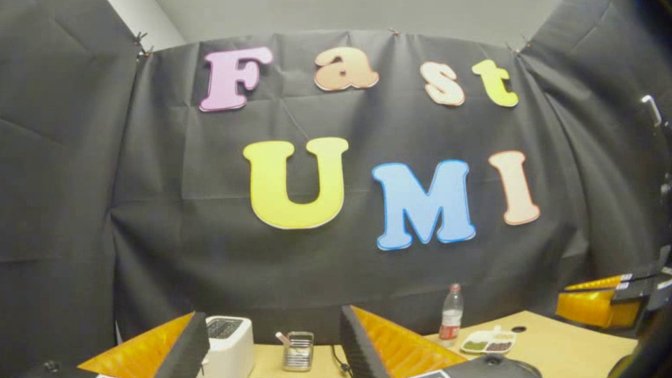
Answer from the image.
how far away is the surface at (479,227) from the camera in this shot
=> 95.8 centimeters or so.
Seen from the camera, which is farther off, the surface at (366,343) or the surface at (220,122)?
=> My answer is the surface at (220,122).
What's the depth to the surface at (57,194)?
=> 52.4 centimeters from the camera.
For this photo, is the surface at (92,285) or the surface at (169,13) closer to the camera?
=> The surface at (92,285) is closer.
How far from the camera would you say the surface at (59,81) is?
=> It's roughly 51.9 centimeters from the lens.
